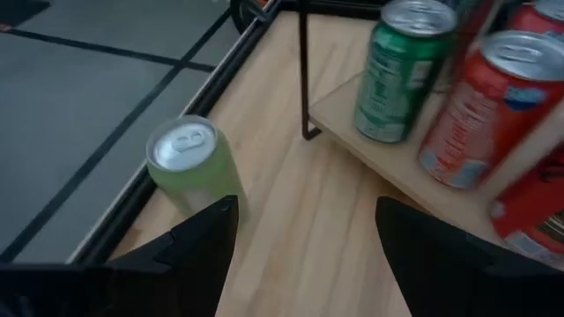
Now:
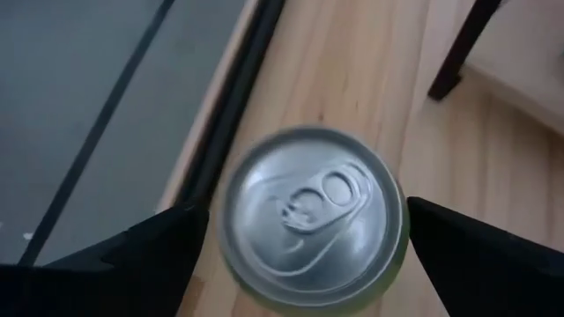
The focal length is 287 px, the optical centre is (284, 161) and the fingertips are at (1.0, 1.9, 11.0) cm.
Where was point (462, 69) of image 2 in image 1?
[312, 121]
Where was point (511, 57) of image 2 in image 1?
[330, 115]
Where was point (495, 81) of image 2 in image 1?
[325, 127]
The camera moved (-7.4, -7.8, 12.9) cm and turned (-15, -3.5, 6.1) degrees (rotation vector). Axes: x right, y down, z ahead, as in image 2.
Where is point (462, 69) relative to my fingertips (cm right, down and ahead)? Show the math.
In image 1: (312, 121)
Lens distortion: small
With the camera's turn undone = (312, 121) rotated by (15, 3.5, -6.1) degrees = (324, 35)
Disparity in x = 324 - 462 = -138 px
Pixels from centre = 324 - 284 = 40 px
Depth = (focal length * move right - pixels from centre * move ahead) / disparity = (287 * (-7.4) - 40 * 12.9) / (-138) = (-2123.8 - 516) / (-138) = -2639.8 / (-138) = 19.1 cm
Right of the camera: about 12.0 cm
Down from the camera: about -6.2 cm
Offset = (right, down, depth) - fingertips = (12.0, -6.2, 19.1) - (1.0, 1.9, 11.0) = (11.0, -8.1, 8.1) cm
Between the fingers? no
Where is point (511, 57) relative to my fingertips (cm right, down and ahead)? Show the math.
In image 1: (330, 115)
Lens distortion: small
With the camera's turn undone = (330, 115) rotated by (15, 3.5, -6.1) degrees = (343, 25)
Disparity in x = 343 - 511 = -168 px
Pixels from centre = 343 - 284 = 59 px
Depth = (focal length * move right - pixels from centre * move ahead) / disparity = (287 * (-7.4) - 59 * 12.9) / (-168) = (-2123.8 - 761.1) / (-168) = -2884.9 / (-168) = 17.2 cm
Right of the camera: about 13.9 cm
Down from the camera: about -6.3 cm
Offset = (right, down, depth) - fingertips = (13.9, -6.3, 17.2) - (1.0, 1.9, 11.0) = (12.9, -8.2, 6.2) cm
Between the fingers? no
